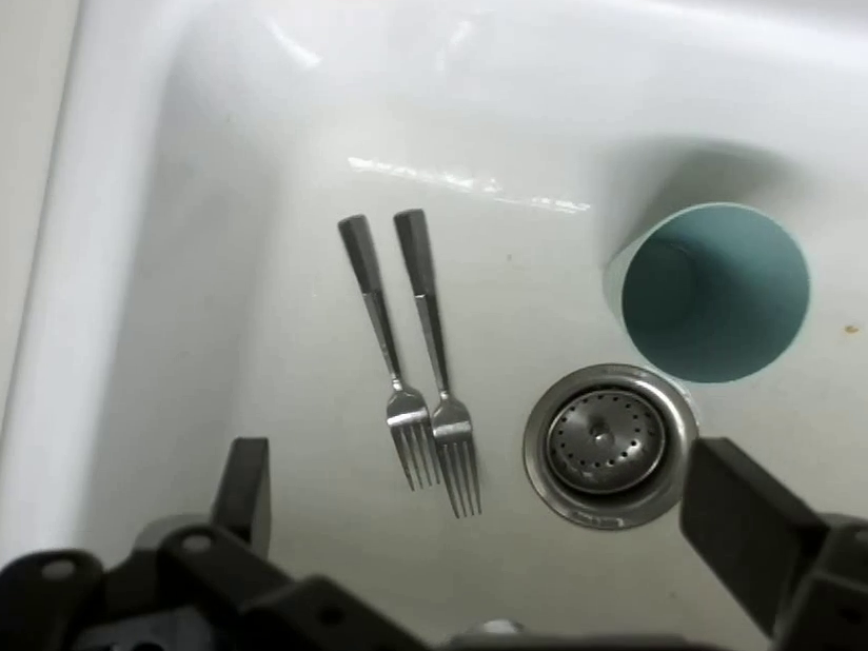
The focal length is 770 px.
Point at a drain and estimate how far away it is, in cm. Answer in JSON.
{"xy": [607, 442], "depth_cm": 53.0}
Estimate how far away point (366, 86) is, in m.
0.45
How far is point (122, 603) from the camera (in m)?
0.11
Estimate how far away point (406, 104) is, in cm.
46.4
